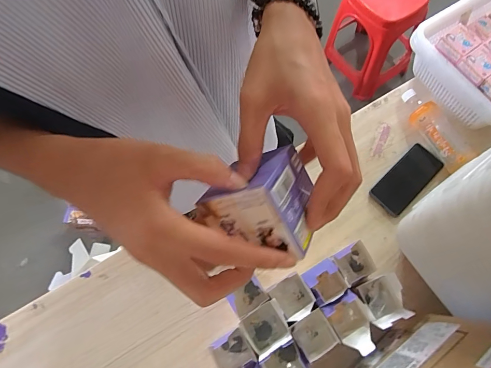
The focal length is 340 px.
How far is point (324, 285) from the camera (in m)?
0.535
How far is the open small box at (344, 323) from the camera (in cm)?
55.0
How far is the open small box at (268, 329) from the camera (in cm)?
54.9
